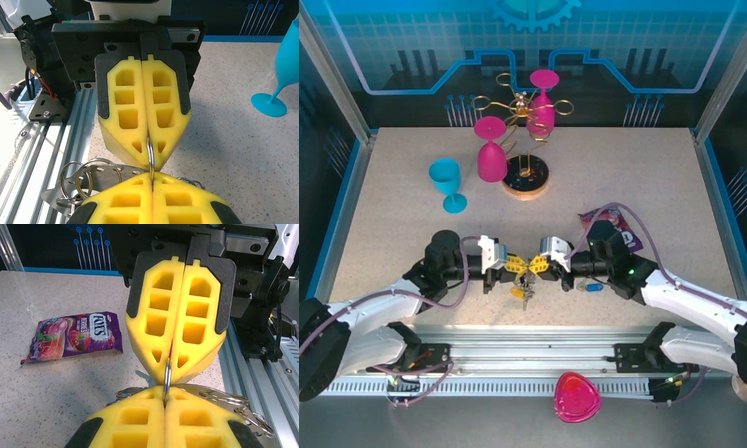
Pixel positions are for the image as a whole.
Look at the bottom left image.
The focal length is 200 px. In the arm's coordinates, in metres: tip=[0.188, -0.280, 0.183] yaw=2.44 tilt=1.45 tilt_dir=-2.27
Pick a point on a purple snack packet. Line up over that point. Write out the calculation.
Purple snack packet: pixel (76, 336)
Going straight down, the gripper lands at: (165, 398)
Gap right in the image ~ -0.158 m
Gap up in the image ~ 0.218 m
Image right, in the arm's axes = (cos(yaw), sin(yaw)) = (cos(2.44), sin(2.44)) = (-0.764, 0.645)
Image up, in the arm's axes = (-sin(yaw), cos(yaw)) = (-0.645, -0.764)
Move = gap right * image right + gap up * image up = -0.158 * (-0.764, 0.645) + 0.218 * (-0.645, -0.764) = (-0.020, -0.268) m
New position = tip + move = (0.188, -0.280) + (-0.020, -0.268) = (0.168, -0.548) m
Length of the move = sqrt((-0.020)**2 + (-0.268)**2) = 0.269 m
Lined up before moving (within 0.02 m)? 0.269 >= 0.02, so no
